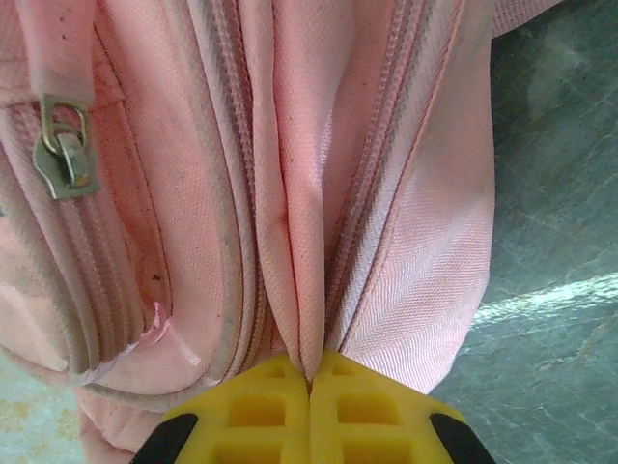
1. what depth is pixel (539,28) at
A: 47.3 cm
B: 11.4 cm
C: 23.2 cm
B
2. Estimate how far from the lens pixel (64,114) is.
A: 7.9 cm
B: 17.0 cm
A
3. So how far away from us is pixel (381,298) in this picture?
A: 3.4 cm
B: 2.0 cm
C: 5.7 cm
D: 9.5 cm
D
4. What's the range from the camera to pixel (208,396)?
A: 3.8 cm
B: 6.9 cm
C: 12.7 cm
B
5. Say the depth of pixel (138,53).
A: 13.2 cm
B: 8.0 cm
B
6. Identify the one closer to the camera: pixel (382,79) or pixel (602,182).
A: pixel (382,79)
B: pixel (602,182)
A
